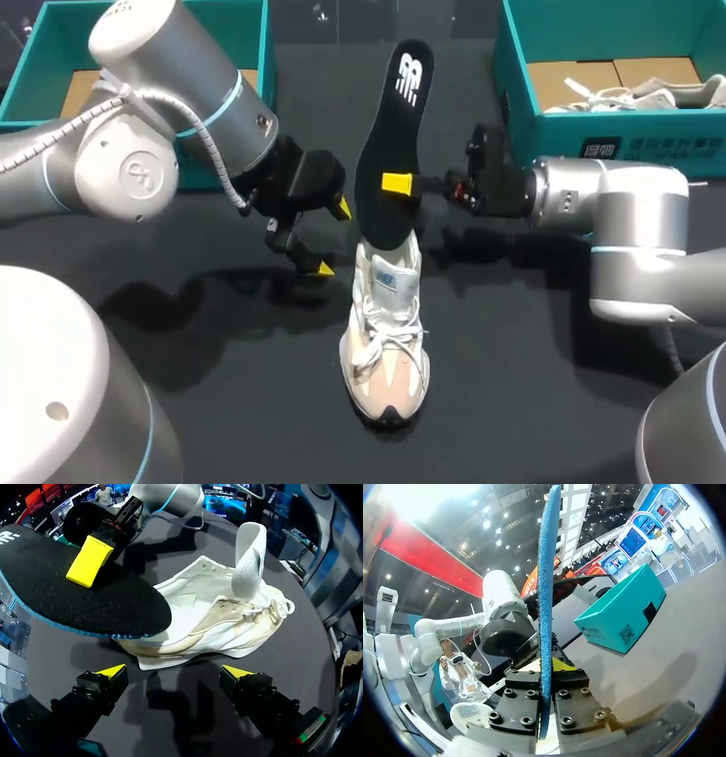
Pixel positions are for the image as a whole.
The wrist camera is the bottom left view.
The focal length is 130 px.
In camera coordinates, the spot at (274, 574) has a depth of 11 inches.
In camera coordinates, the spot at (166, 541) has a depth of 15 inches.
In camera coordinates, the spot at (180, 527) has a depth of 17 inches.
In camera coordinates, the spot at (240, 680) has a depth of 3 inches.
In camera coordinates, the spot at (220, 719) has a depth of 6 inches.
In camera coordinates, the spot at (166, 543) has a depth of 14 inches.
